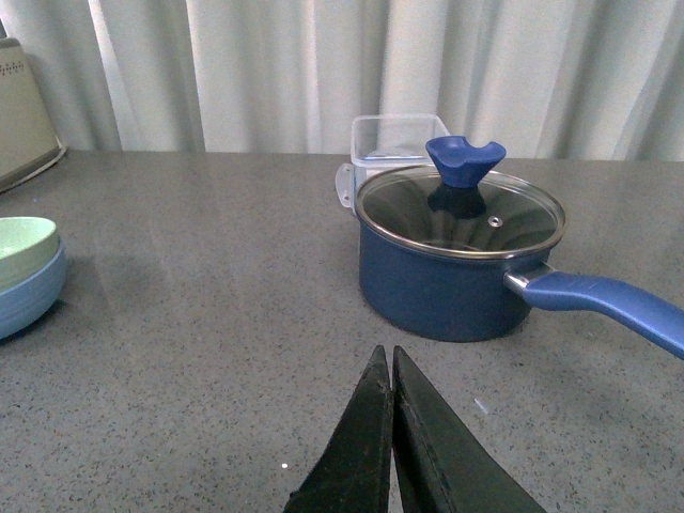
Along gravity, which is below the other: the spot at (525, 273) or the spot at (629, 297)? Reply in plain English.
The spot at (525, 273) is lower.
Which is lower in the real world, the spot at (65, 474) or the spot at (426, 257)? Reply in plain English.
It's the spot at (65, 474).
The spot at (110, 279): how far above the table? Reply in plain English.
It's 0.0 inches up.
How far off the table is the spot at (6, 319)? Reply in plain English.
Its height is 1.3 inches.
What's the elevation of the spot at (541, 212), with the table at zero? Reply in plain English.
It's 3.7 inches up.
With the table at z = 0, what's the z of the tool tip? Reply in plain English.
The tips are 6.7 inches up.
